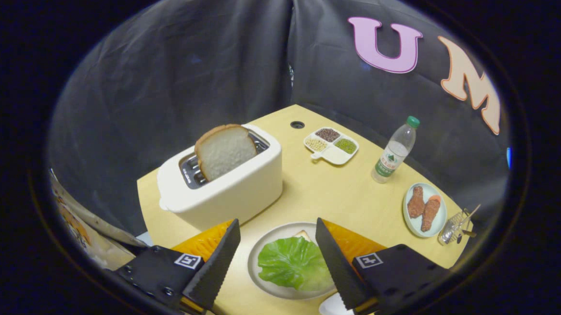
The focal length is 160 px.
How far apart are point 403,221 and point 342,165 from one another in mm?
270

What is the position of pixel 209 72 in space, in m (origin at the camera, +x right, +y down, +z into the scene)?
(-0.301, -0.411, 0.523)

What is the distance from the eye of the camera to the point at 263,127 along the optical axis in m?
0.60

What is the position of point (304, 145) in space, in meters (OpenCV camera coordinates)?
(0.077, -0.043, 0.508)

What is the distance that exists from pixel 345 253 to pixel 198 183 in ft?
0.65

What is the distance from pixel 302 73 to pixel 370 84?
0.33m

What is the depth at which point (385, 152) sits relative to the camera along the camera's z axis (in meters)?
0.34

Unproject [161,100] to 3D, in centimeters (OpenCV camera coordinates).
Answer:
(-48.7, -27.1, 46.7)

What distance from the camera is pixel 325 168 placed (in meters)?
0.44

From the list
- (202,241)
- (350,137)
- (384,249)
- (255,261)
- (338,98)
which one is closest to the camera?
(384,249)

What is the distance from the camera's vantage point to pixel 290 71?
66.7 centimetres

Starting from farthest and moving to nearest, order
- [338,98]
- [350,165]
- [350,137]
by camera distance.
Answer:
1. [338,98]
2. [350,137]
3. [350,165]

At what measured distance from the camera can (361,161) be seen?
1.488 feet

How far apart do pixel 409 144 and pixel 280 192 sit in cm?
33.2

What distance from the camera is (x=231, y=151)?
0.22 m

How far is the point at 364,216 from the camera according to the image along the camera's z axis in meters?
0.32

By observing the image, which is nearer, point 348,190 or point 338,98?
point 348,190

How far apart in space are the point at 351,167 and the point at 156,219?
0.58m

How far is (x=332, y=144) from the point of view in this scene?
49.1 centimetres

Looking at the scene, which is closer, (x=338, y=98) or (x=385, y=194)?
(x=385, y=194)

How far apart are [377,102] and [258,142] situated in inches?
20.45

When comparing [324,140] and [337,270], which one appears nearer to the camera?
[337,270]

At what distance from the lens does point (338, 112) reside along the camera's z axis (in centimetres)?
64.8
